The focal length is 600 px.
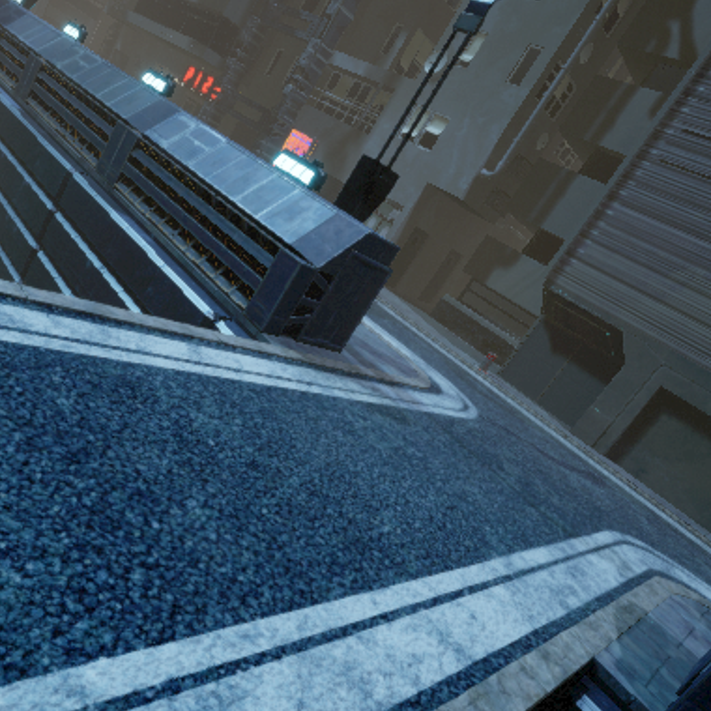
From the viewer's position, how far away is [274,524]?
14.6 feet

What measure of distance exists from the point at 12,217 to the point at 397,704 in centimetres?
1368

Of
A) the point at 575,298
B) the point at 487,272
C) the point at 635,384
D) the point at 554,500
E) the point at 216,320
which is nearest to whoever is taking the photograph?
the point at 216,320

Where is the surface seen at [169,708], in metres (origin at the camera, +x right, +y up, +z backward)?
(-0.84, -1.58, -2.63)

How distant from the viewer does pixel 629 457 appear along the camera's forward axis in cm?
1606

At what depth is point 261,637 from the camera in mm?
3366

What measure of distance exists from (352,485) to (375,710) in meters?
2.50

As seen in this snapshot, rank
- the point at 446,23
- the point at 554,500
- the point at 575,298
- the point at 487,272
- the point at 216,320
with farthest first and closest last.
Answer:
1. the point at 446,23
2. the point at 487,272
3. the point at 575,298
4. the point at 554,500
5. the point at 216,320

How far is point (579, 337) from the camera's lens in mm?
17618

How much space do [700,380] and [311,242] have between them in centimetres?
1096

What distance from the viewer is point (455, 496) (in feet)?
24.0

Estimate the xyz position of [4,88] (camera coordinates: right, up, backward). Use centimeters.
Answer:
(-1000, 761, -1559)

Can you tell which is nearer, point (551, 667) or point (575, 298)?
point (551, 667)

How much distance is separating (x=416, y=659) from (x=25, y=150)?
14.1m

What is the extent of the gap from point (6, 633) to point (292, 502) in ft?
8.71

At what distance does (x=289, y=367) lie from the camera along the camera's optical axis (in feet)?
26.2

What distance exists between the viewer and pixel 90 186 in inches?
447

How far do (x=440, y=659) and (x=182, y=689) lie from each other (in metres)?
2.13

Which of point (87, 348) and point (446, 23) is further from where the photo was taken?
point (446, 23)

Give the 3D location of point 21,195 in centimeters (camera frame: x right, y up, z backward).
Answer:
(-784, 376, -1296)

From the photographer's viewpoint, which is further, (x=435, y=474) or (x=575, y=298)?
(x=575, y=298)

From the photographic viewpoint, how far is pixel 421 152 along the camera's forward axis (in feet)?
72.8

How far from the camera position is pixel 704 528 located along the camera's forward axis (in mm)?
15042
